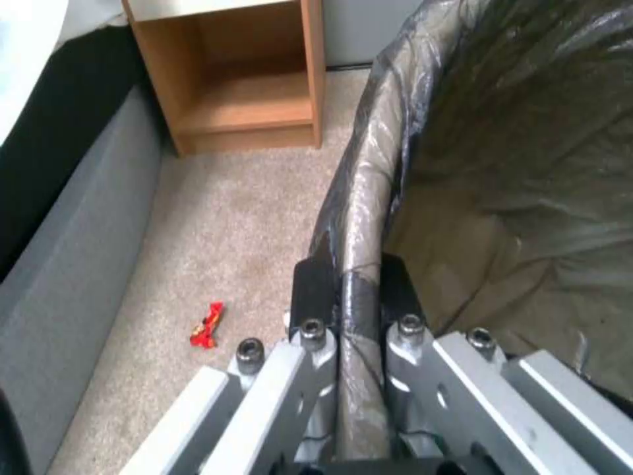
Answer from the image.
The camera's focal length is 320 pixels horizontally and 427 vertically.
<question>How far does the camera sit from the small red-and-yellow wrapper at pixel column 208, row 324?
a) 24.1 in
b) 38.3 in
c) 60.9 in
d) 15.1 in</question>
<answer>a)</answer>
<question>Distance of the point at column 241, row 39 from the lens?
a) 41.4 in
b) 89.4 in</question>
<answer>a)</answer>
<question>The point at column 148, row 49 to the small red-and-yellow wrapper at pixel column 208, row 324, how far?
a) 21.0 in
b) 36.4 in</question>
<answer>a)</answer>
